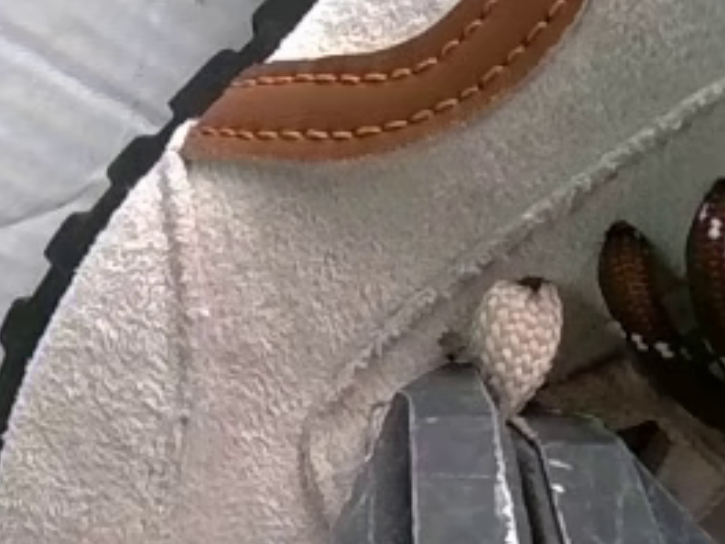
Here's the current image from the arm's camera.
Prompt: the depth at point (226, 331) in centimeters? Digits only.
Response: 11.2

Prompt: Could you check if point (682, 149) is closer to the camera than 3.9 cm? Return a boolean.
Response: False

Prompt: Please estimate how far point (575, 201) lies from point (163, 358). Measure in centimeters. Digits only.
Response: 4.5

